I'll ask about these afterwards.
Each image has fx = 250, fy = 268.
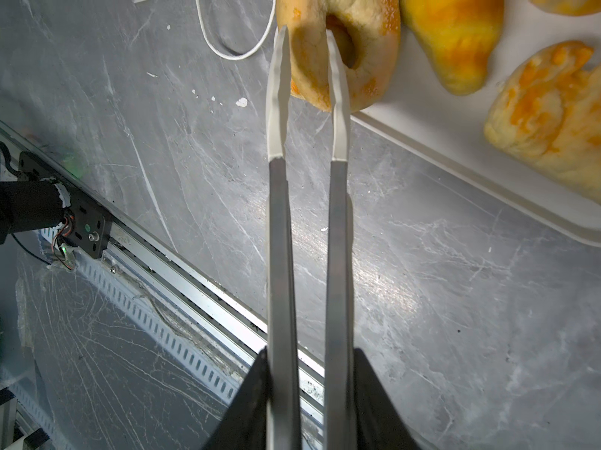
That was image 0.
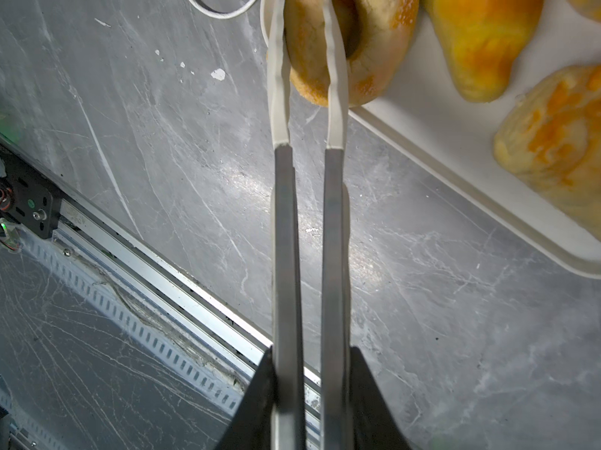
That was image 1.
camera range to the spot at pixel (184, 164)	248 millimeters
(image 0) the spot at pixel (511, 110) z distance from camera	142 millimeters
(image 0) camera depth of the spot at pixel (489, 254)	197 millimeters
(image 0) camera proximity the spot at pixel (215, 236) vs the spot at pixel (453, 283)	the spot at pixel (453, 283)
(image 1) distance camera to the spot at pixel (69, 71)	259 millimeters
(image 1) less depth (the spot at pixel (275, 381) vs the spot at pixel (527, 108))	the spot at pixel (275, 381)
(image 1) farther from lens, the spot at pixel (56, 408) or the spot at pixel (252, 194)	the spot at pixel (56, 408)
